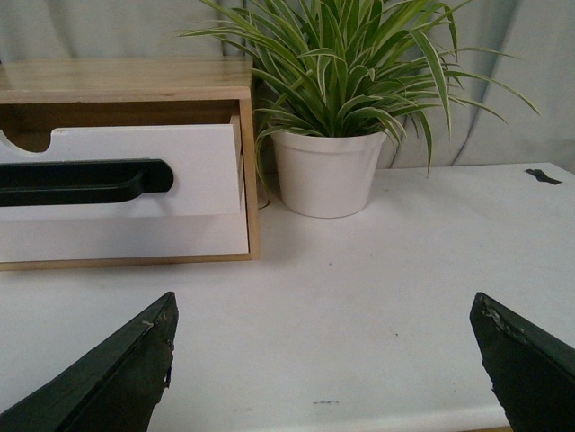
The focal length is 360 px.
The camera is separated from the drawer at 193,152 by 288 millimeters.
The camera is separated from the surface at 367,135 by 463 millimeters.
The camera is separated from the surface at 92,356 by 72 millimeters.
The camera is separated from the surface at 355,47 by 416 millimeters.
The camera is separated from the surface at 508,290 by 405 millimeters.
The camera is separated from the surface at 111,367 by 69 millimeters.
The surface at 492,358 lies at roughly 90 millimeters from the camera.
